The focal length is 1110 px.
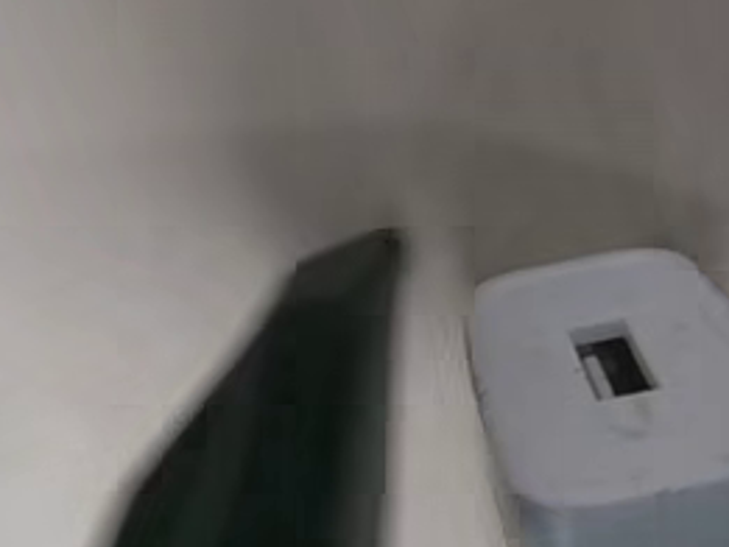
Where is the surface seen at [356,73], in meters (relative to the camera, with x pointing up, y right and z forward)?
(0.018, -0.001, 0.101)

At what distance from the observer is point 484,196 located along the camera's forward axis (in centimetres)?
10.6

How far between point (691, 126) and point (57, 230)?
0.061m

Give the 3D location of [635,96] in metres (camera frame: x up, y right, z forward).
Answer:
(0.017, 0.026, 0.102)

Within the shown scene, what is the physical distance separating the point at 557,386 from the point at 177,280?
41 millimetres

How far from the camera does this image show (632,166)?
0.105 metres

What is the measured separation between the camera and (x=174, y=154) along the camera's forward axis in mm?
104

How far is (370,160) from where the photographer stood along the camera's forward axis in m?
0.104

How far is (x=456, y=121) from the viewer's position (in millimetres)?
102

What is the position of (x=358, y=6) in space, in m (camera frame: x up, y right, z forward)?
(0.024, 0.000, 0.098)

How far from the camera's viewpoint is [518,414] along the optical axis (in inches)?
3.40

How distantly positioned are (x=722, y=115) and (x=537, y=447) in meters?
0.040

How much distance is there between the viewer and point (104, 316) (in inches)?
4.43

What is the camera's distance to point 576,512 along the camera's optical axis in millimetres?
78

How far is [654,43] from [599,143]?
0.011m

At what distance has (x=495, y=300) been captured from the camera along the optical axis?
98 millimetres

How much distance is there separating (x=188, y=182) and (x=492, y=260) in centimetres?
3.0
